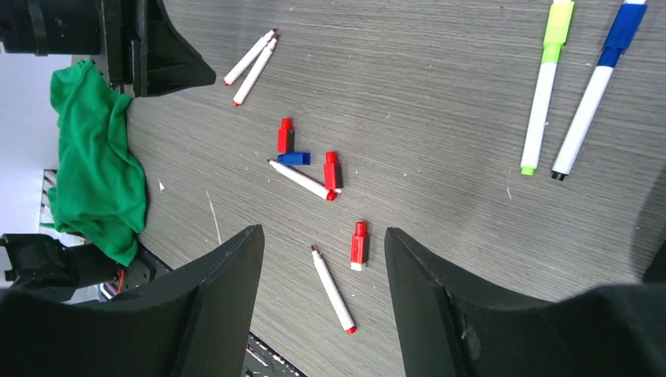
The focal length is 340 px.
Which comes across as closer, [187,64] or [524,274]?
[524,274]

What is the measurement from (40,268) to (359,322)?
1.317 feet

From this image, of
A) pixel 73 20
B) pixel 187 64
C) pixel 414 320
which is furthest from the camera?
pixel 187 64

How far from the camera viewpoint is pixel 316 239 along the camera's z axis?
0.328 metres

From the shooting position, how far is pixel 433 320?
81 millimetres

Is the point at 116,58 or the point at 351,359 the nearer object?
the point at 116,58

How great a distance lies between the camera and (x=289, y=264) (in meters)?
0.348

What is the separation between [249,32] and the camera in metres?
0.361

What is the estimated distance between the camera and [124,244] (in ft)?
1.580

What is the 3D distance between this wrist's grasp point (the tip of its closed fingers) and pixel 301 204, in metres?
0.188

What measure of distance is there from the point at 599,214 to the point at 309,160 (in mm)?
225

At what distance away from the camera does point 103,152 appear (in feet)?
1.564

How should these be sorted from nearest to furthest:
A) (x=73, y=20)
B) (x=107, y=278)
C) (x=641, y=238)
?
(x=641, y=238)
(x=73, y=20)
(x=107, y=278)

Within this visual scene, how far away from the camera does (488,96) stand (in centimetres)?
24.1

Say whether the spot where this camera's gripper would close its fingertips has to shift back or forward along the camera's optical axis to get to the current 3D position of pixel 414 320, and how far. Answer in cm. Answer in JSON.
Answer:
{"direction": "back", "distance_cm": 5.0}

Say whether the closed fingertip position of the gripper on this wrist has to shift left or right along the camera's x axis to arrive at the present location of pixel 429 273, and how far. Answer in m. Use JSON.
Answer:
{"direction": "right", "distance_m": 0.030}

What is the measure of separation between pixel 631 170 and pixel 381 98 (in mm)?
174

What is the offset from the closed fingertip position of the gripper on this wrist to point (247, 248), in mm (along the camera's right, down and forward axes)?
(-26, 2, -28)

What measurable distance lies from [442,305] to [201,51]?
42.2 centimetres

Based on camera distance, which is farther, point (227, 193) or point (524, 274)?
point (227, 193)

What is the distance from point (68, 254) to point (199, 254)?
19.4 centimetres

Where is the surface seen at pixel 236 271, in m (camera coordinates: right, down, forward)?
(-0.029, 0.025, 0.108)

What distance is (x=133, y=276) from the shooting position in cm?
49.4

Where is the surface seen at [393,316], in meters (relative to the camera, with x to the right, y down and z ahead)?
(0.055, 0.106, 0.289)

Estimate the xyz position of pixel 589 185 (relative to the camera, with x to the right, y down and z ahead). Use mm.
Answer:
(165, -4, 213)

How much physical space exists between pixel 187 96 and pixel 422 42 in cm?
29.7

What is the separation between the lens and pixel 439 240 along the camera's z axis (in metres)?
0.265
